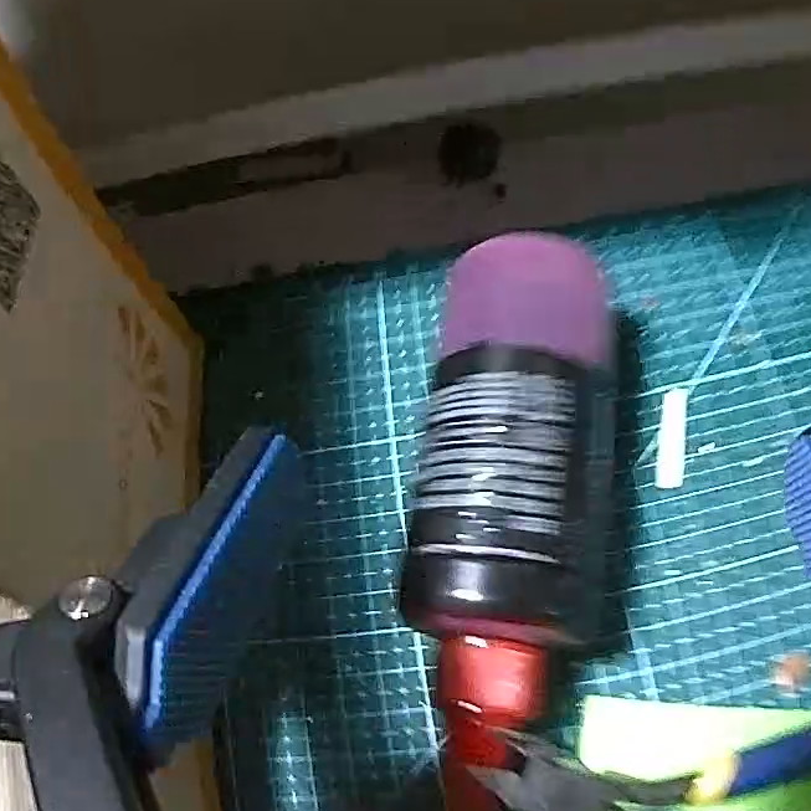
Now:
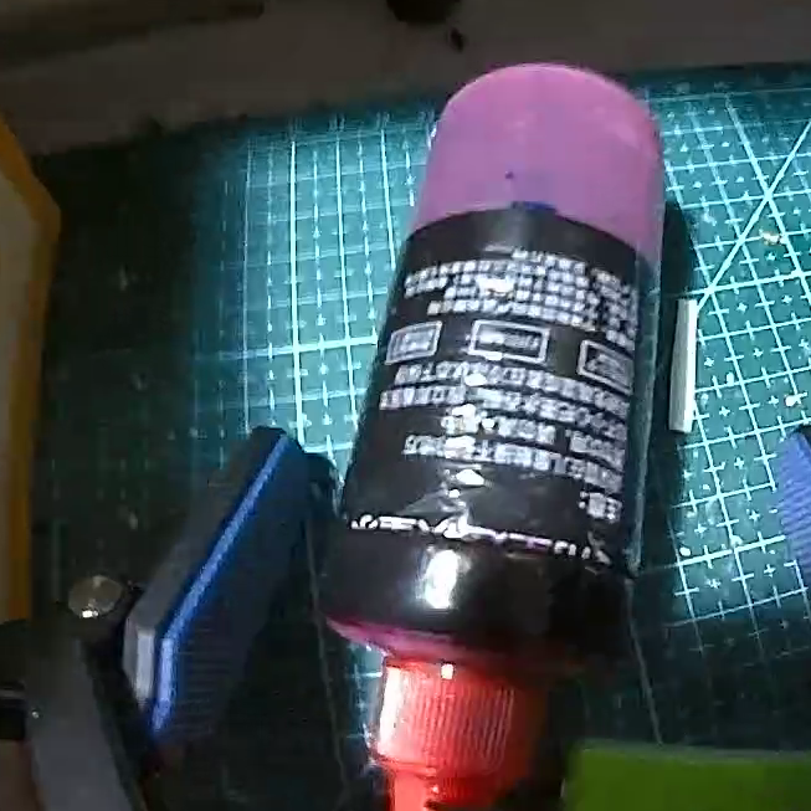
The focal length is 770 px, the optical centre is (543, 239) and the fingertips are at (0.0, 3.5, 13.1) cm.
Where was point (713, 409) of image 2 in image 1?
[696, 470]
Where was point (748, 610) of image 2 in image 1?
[724, 613]
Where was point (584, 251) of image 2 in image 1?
[549, 369]
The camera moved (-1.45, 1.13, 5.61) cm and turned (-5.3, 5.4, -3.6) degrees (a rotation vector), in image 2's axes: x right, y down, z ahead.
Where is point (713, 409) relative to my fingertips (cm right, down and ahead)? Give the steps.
In image 1: (696, 470)
Lens distortion: small
With the camera's turn undone = (696, 470) rotated by (5.3, -5.4, 3.6) degrees = (607, 398)
Shift in x = 607 − 713 = -106 px
Pixels from centre = 607 − 543 = 64 px
Depth = (focal length × move right − pixels from centre × move ahead) / shift = (770 × (-1.45) − 64 × 5.61) / (-106) = (-1116.5 − 359.04) / (-106) = -1475.54 / (-106) = 13.9 cm
Right of the camera ≈ 3.2 cm
Down from the camera ≈ 3.2 cm
From the fingertips = (right, down, depth) − fingertips = (3.2, 3.2, 13.9) − (0.0, 3.5, 13.1) = (3.2, -0.3, 0.8) cm
Between the fingers? maybe
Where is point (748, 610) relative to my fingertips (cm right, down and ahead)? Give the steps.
In image 1: (724, 613)
Lens distortion: large, but it has little effect on this depth
With the camera's turn undone = (724, 613) rotated by (5.3, -5.4, 3.6) degrees = (623, 531)
Shift in x = 623 − 748 = -125 px
Pixels from centre = 623 − 543 = 80 px
Depth = (focal length × move right − pixels from centre × move ahead) / shift = (770 × (-1.45) − 80 × 5.61) / (-125) = (-1116.5 − 448.8) / (-125) = -1565.3 / (-125) = 12.5 cm
Right of the camera ≈ 3.8 cm
Down from the camera ≈ 6.7 cm
From the fingertips = (right, down, depth) − fingertips = (3.8, 6.7, 12.5) − (0.0, 3.5, 13.1) = (3.8, 3.2, -0.6) cm
Between the fingers? no
